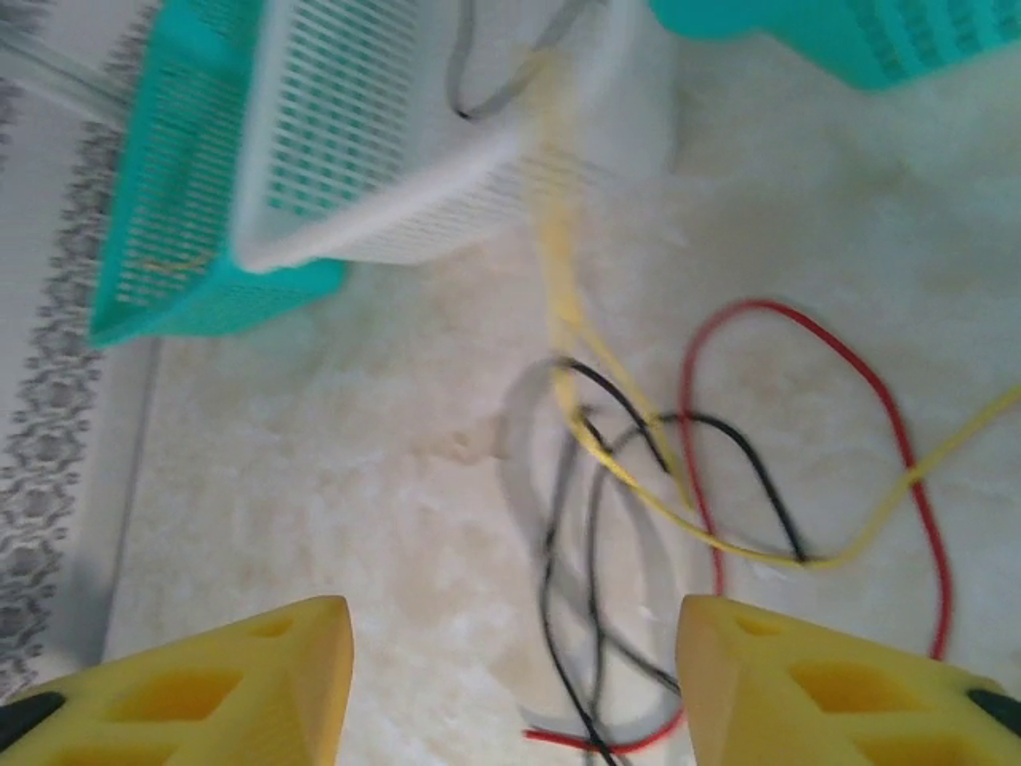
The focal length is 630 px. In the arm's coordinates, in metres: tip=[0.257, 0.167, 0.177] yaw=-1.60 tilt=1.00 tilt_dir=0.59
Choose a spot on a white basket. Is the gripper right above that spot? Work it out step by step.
White basket: pixel (359, 166)
Where the gripper would land: (839, 601)
Offset right in the picture: about -0.236 m
Offset up in the picture: about 0.265 m
Picture right, in the arm's axes = (cos(yaw), sin(yaw)) = (cos(-1.60), sin(-1.60)) = (-0.029, -1.000)
Picture up, in the arm's axes = (-sin(yaw), cos(yaw)) = (1.000, -0.029)
Move = offset right * picture right + offset up * picture up = -0.236 * (-0.029, -1.000) + 0.265 * (1.000, -0.029) = (0.272, 0.228) m
Goal = tip + move = (0.257, 0.167) + (0.272, 0.228) = (0.529, 0.395) m
Distance to move = sqrt(0.272^2 + 0.228^2) = 0.355 m
Lined up (within 0.02 m)? 0.355 >= 0.02, so no
